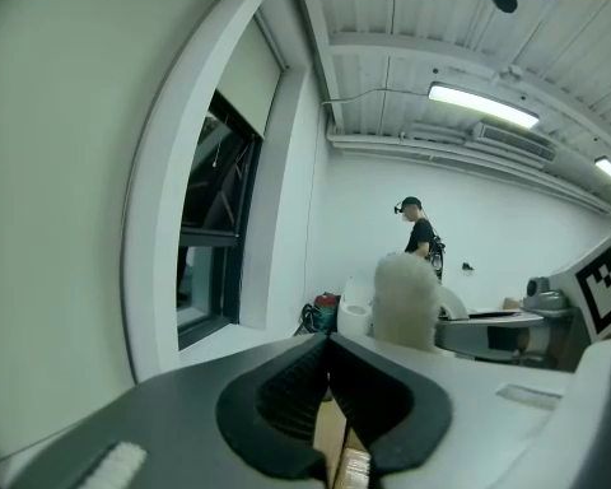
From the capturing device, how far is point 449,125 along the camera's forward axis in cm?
185.4

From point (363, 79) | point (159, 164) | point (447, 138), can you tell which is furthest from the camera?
point (447, 138)

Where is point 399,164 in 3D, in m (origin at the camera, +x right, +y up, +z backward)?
(1.357, 1.191, -2.492)

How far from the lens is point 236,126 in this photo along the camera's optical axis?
1.191 metres

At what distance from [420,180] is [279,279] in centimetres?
241.4

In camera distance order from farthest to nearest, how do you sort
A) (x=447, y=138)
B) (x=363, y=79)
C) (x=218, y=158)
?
(x=447, y=138) → (x=363, y=79) → (x=218, y=158)

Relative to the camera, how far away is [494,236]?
82.41 inches

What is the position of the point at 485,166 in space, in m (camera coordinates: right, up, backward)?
(2.486, 1.124, -1.880)

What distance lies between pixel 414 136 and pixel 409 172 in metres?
0.543

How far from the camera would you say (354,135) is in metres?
2.263

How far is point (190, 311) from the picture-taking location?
4.407 feet

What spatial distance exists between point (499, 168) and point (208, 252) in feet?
12.109

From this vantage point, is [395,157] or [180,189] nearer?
[180,189]

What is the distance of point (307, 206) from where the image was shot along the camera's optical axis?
1.991 meters

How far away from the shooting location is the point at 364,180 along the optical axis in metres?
2.614

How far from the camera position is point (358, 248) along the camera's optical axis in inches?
103.26

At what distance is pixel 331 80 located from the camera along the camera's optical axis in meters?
1.550

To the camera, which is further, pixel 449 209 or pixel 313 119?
pixel 449 209

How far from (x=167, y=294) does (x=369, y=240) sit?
2.442 meters

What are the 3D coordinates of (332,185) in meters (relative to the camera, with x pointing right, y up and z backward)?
(0.391, 0.876, -2.727)

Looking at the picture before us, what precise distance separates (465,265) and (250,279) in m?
2.844

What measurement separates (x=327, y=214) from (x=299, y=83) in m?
1.723

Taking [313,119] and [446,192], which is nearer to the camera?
[313,119]
